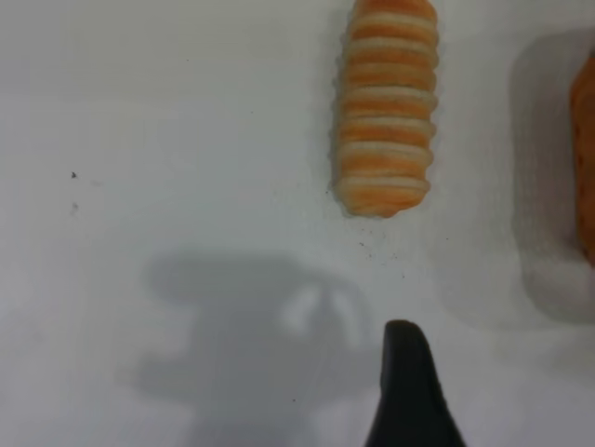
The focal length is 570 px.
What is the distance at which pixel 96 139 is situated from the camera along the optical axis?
350 millimetres

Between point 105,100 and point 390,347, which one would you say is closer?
point 390,347

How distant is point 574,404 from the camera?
357 mm

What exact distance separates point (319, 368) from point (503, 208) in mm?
157

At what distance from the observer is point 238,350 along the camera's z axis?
1.118 feet

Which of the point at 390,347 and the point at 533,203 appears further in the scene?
the point at 533,203

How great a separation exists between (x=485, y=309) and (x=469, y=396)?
2.14 inches

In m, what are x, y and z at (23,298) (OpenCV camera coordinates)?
(-0.162, 0.040, 0.333)

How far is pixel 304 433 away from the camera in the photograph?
33.6cm

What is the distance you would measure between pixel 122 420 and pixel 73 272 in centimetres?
9.0

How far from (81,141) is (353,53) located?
172mm

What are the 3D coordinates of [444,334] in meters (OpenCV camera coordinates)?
(0.088, 0.065, 0.356)

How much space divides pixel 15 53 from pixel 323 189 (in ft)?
0.676

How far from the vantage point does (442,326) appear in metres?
0.357

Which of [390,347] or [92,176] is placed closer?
[390,347]

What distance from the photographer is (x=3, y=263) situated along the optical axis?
0.334 meters

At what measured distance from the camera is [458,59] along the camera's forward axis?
1.250 ft

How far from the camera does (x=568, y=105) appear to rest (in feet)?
1.258

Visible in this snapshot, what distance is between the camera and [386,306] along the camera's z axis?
0.355 meters

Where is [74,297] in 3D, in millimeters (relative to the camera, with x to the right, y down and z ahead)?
(-134, 39, 336)

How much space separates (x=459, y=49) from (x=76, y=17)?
0.809 feet
